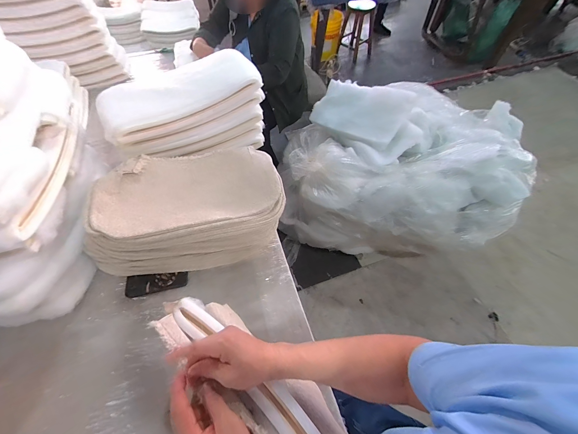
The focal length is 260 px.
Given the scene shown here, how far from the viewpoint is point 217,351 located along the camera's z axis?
0.374 m

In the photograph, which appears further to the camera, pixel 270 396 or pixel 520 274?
pixel 520 274

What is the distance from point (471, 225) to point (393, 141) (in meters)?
0.532

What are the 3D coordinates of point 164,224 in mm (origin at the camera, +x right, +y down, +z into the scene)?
(-297, 18, 608)

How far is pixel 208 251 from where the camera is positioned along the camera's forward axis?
0.659m

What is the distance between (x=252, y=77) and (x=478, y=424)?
86.6 centimetres

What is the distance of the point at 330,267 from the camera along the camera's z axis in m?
1.506

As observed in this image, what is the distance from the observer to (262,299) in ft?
2.279

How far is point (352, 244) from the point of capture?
1398 millimetres

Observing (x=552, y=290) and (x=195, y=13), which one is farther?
(x=195, y=13)

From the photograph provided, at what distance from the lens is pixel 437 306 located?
4.525 feet

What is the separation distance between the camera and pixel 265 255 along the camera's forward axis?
77.4 centimetres

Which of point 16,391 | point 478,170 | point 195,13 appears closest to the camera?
point 16,391

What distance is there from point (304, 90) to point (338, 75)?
4.099 feet

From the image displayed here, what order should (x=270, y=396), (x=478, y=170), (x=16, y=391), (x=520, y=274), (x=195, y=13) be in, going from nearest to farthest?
(x=270, y=396), (x=16, y=391), (x=478, y=170), (x=520, y=274), (x=195, y=13)

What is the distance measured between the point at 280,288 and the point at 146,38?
2.428m

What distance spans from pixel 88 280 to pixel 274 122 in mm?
1186

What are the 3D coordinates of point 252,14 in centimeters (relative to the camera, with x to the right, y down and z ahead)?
(-16.5, -92.3, 116.8)

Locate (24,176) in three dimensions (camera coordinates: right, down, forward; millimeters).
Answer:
(-500, -76, 483)

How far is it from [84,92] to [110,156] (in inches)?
15.56

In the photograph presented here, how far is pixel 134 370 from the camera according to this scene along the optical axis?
620 millimetres

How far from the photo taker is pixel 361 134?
1262 millimetres

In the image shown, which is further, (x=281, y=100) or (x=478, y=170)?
(x=281, y=100)
